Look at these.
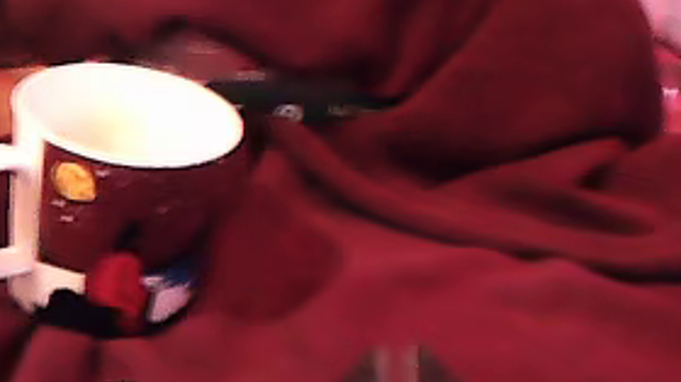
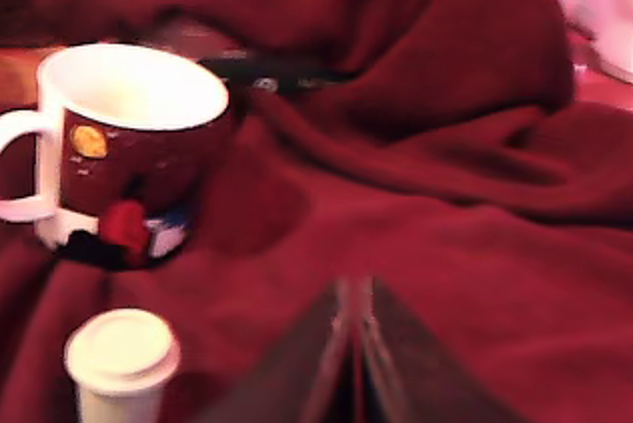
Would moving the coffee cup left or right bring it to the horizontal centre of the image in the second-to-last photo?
Right
